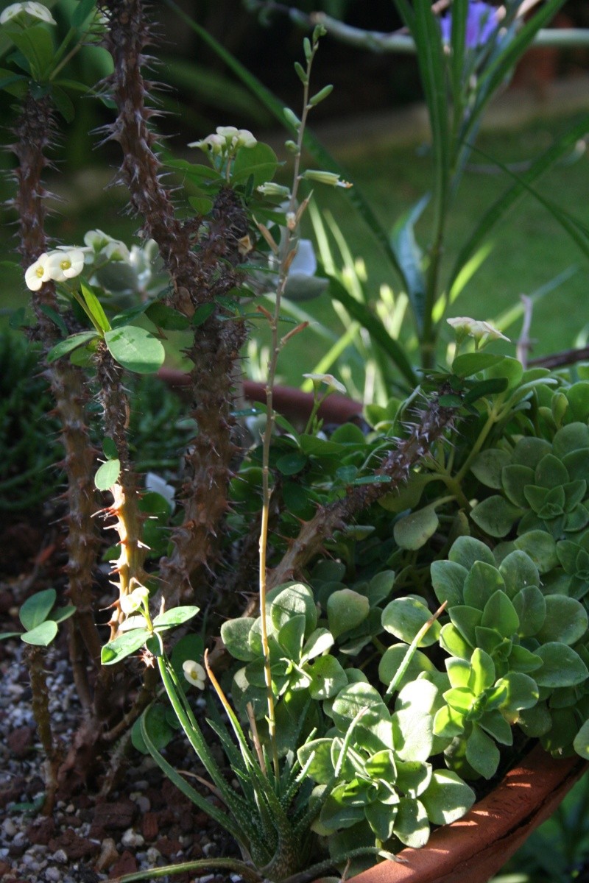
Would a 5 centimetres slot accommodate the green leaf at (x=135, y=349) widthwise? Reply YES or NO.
YES
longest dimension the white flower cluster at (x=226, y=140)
3.7 centimetres
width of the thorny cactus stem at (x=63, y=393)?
1.9 centimetres
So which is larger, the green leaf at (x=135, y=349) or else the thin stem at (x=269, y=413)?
the thin stem
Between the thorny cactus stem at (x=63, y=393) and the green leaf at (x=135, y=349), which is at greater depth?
the thorny cactus stem
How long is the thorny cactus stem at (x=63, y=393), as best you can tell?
36.4 centimetres
